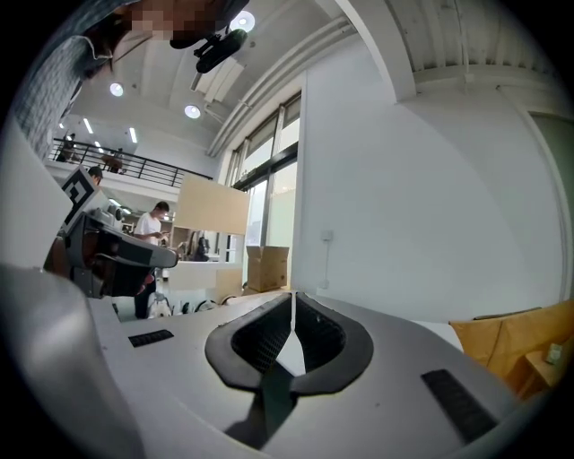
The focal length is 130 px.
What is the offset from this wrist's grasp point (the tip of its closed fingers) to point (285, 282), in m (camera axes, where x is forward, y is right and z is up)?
(1.235, -0.050, -0.517)

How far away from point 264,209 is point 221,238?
845 mm

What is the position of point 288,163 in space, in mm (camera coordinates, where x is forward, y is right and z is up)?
(2131, -48, 1076)

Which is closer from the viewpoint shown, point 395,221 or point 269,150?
point 395,221

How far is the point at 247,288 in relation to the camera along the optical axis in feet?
4.07

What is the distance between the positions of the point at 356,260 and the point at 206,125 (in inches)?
260.06

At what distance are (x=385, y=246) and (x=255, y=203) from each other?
2382mm

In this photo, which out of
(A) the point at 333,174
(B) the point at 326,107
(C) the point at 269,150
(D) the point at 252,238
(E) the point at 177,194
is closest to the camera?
(A) the point at 333,174

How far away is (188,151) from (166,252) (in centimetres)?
639.0

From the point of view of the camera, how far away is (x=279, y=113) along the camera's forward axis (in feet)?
8.71

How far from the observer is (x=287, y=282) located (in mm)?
1369

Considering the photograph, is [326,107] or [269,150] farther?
[269,150]

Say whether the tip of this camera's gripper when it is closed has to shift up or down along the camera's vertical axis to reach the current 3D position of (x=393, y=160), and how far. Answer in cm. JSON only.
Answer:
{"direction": "up", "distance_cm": 53.3}

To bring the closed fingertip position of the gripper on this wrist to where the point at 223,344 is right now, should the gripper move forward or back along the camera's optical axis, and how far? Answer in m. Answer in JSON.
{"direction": "back", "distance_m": 0.062}

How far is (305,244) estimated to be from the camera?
1.22 metres

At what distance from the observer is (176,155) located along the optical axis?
3.82m

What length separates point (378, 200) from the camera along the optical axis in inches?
32.82

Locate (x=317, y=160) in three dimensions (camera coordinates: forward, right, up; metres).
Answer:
(1.276, 0.262, 0.690)

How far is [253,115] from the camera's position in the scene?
3132 millimetres

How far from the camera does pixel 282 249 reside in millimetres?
1333

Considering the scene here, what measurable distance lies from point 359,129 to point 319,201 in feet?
2.50

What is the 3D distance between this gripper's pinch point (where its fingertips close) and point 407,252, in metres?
0.90

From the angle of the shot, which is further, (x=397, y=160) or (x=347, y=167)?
(x=347, y=167)

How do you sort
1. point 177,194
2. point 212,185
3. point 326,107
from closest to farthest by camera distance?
point 326,107, point 212,185, point 177,194

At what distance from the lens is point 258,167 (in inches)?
102.55

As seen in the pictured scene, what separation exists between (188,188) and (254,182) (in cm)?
154.5

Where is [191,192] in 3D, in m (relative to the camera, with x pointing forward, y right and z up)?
(1.406, -1.218, 0.436)
